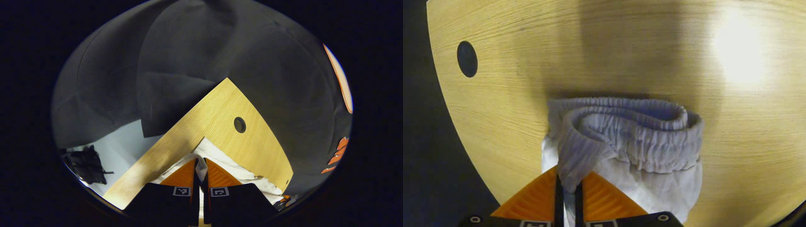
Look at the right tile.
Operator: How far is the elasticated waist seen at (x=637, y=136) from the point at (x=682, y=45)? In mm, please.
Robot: ~84 mm
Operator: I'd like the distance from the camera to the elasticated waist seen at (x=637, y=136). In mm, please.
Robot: 143 mm from the camera.
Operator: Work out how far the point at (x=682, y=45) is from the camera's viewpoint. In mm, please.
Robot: Roughly 129 mm from the viewpoint.
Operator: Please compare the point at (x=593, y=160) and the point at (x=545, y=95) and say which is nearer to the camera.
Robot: The point at (x=593, y=160) is nearer.
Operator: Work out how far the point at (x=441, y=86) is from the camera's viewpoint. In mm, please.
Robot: I'd say 245 mm.
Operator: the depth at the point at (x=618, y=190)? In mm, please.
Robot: Maybe 115 mm.
